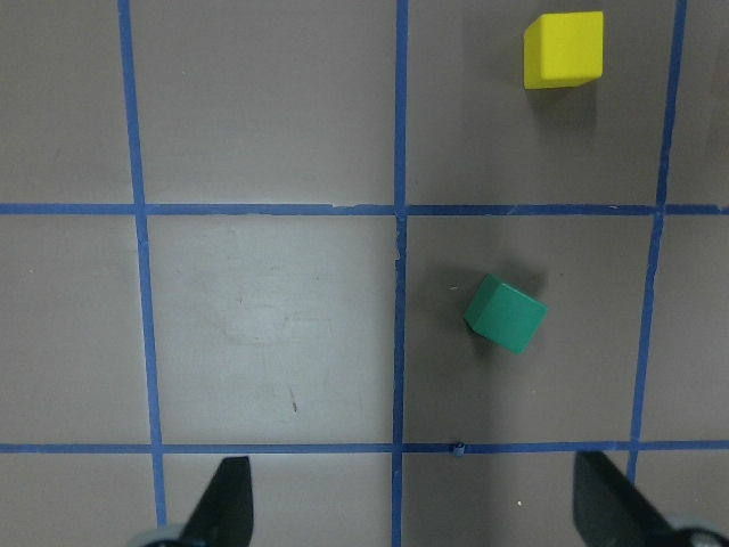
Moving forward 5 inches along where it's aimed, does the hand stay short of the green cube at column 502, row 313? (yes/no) yes
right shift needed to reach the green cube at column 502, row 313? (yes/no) yes
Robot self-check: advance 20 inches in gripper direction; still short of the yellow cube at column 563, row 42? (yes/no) no
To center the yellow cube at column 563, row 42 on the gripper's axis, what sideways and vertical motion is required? 5.5 inches right, then 8.3 inches up
